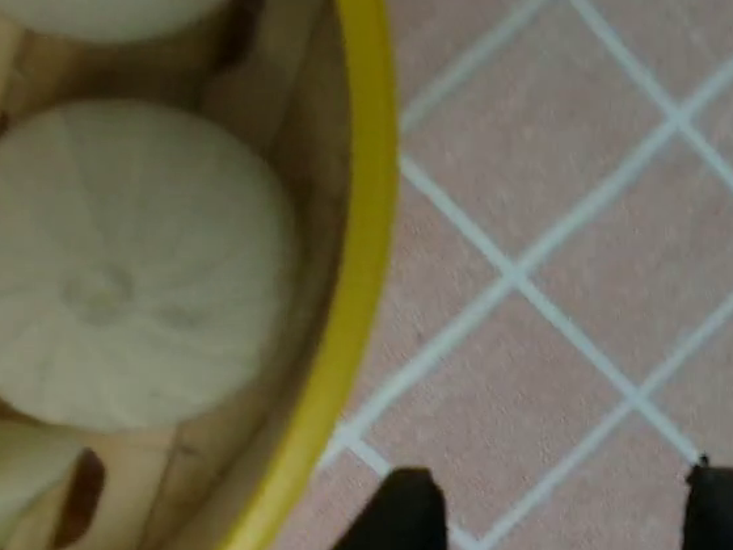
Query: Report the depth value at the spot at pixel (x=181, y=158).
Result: 18.9 cm
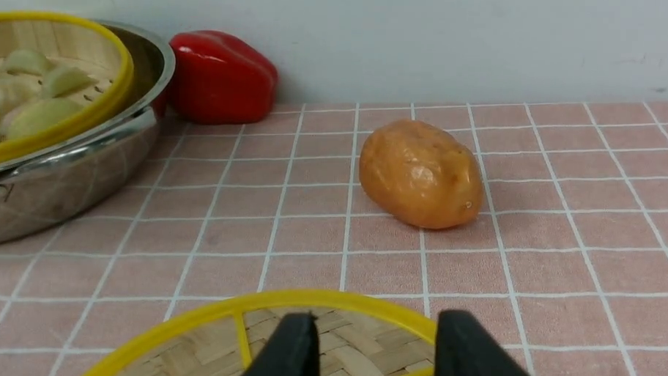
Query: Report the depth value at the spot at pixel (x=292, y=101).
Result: 61.0 cm
